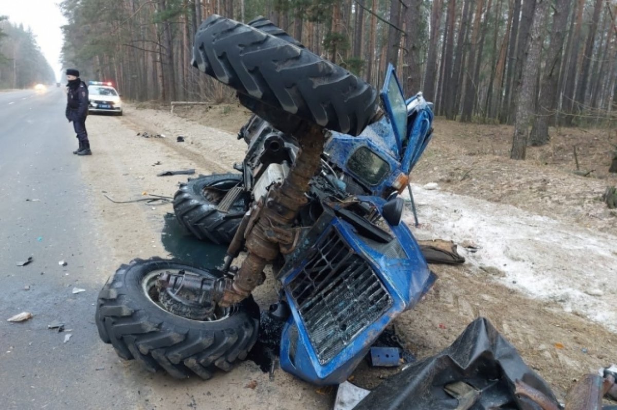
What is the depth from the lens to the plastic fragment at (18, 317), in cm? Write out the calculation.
Edges: (8, 322), (31, 313)
True size across the line of sight ~ 19.0 cm
Size in the image = sqrt((31 - 8)**2 + (322 - 313)**2) = 25 px
Focal length ~ 430 px
Distance = focal length * true size / size in the image = 430 * 19.0 / 25 = 326.8 cm
